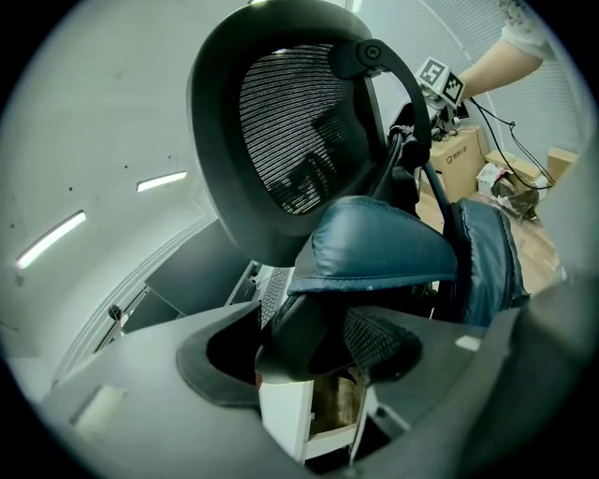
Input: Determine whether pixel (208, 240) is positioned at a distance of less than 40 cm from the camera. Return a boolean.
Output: False
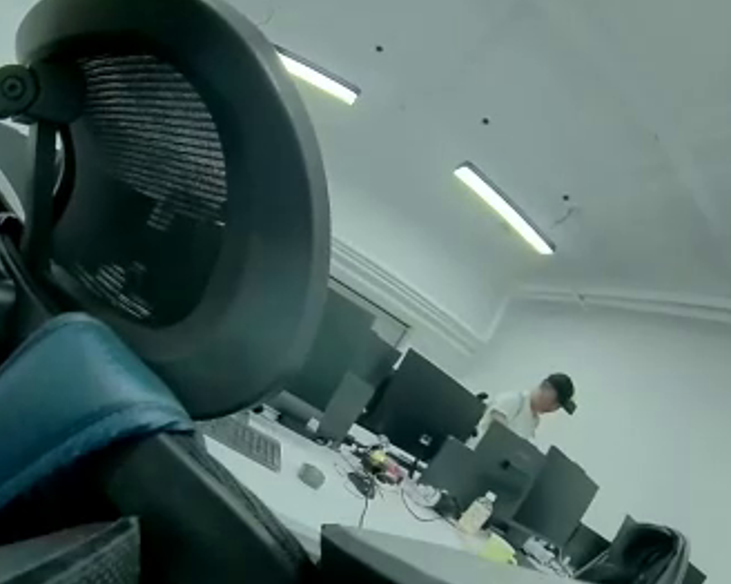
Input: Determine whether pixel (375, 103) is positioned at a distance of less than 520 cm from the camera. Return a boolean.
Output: True
